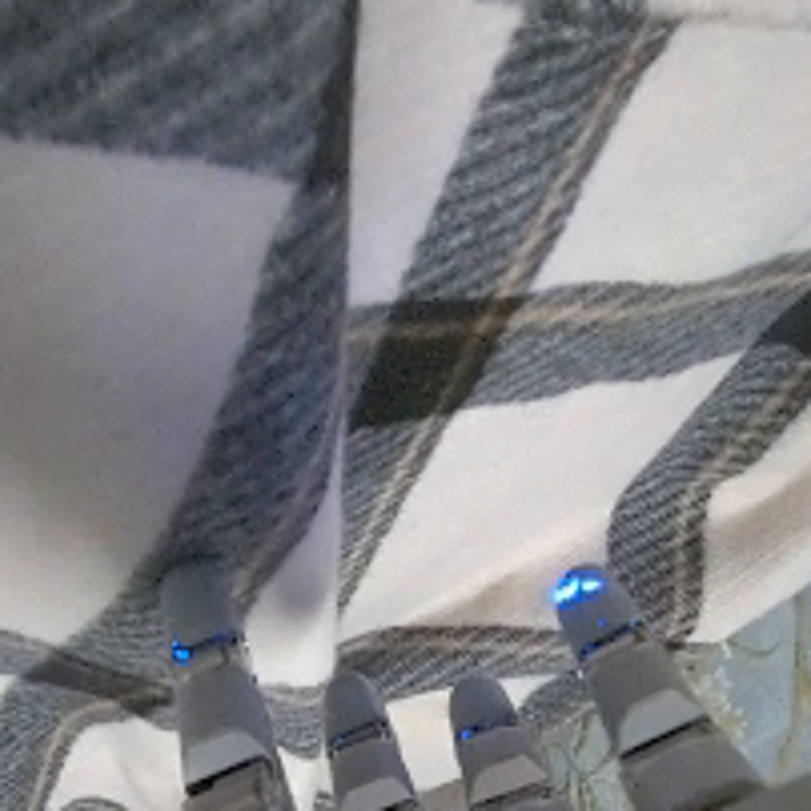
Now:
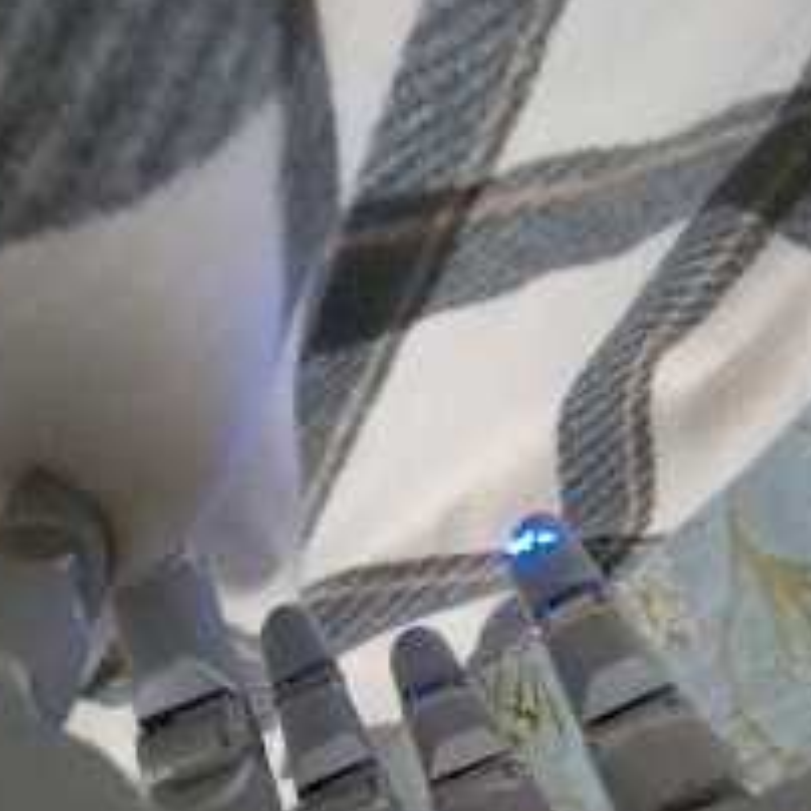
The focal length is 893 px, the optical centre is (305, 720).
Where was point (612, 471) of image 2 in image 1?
[660, 575]
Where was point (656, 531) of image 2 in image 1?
[700, 640]
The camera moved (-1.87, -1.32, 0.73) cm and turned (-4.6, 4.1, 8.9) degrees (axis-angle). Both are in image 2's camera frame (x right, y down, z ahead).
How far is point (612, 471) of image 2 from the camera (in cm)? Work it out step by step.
In image 1: (660, 575)
Lens distortion: small, but non-square pixels can throw off triangulation
Estimated depth ≈ 35.8 cm
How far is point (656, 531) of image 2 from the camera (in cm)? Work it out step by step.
In image 1: (700, 640)
Lens distortion: small, but non-square pixels can throw off triangulation
Estimated depth ≈ 36.9 cm
